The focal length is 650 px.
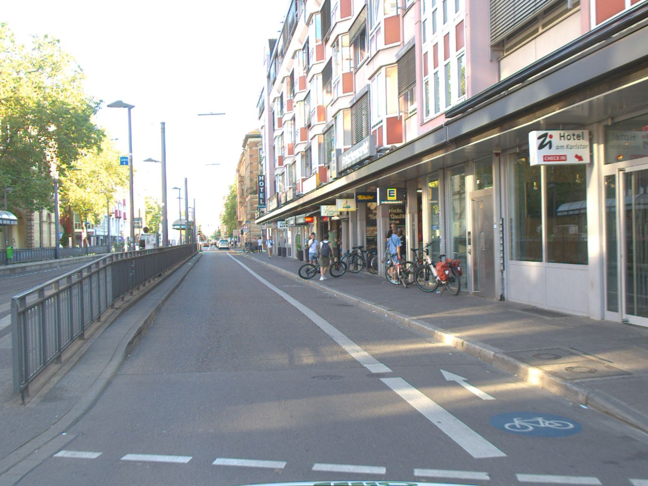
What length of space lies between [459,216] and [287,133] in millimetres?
32178

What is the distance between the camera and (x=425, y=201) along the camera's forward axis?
1841 cm

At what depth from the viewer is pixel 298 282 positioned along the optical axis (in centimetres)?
2562

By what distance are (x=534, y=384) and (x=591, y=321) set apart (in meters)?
3.58

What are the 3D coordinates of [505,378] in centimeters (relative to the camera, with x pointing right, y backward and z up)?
(207, -744, -147)

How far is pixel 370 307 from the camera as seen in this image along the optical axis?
581 inches

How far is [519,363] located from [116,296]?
7703 millimetres

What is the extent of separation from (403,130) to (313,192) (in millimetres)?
11568

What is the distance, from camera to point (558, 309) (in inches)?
454

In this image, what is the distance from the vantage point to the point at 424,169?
60.3 ft

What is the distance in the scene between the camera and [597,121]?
970 centimetres

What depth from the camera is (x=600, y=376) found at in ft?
21.9

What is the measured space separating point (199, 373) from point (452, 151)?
308 inches

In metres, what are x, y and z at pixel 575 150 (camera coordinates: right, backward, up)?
(3.92, -10.14, 1.37)

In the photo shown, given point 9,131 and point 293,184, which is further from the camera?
point 9,131

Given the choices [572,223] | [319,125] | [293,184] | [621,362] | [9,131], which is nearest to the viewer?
[621,362]

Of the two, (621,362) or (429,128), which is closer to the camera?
(621,362)

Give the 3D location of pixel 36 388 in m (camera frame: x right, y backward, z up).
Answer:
(-2.96, -6.78, -1.43)

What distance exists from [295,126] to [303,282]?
1883 centimetres

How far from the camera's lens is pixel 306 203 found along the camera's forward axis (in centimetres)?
3487

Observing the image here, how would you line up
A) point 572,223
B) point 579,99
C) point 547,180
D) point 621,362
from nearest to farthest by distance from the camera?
point 621,362 → point 579,99 → point 547,180 → point 572,223

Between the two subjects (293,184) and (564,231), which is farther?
(293,184)

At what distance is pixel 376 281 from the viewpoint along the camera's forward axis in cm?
2202
